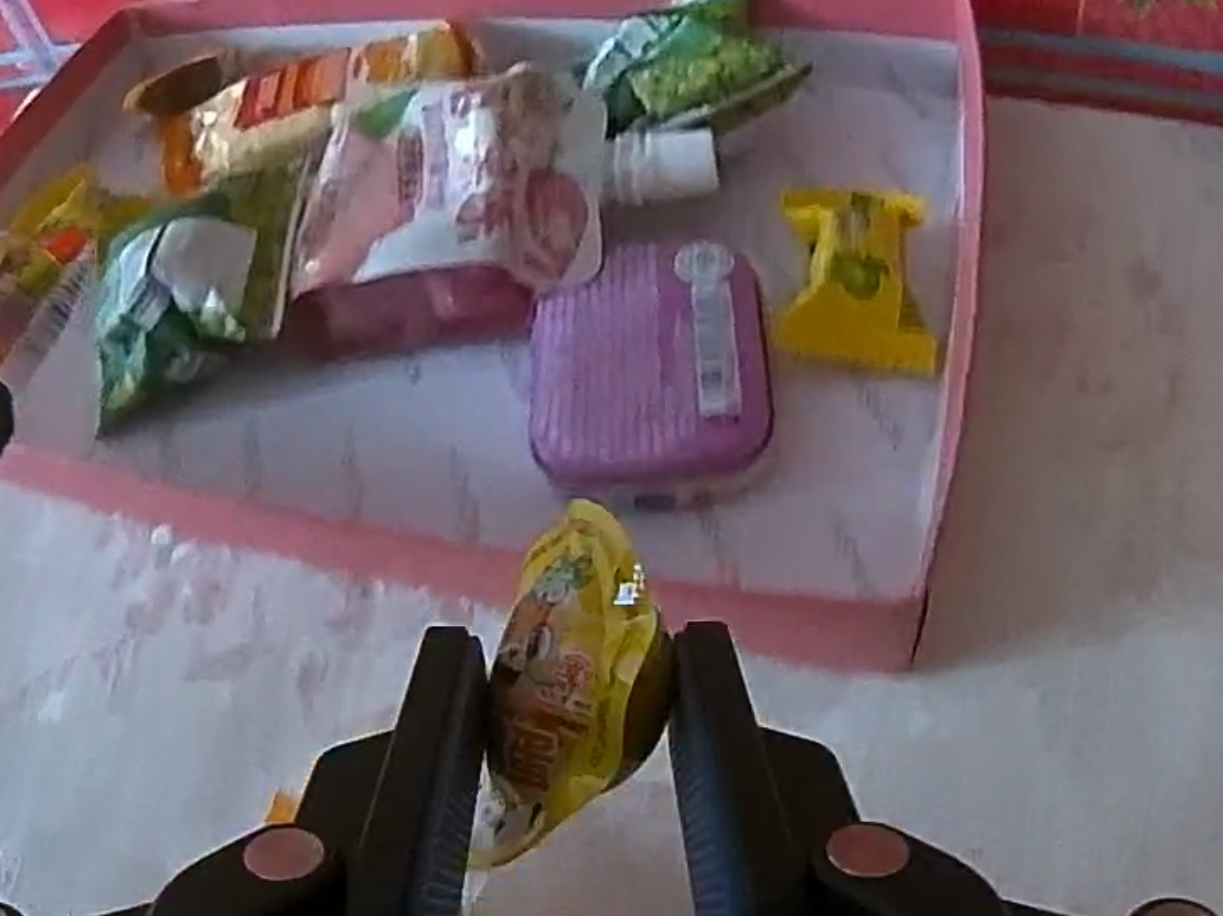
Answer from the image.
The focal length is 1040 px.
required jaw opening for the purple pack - 1.8 inches
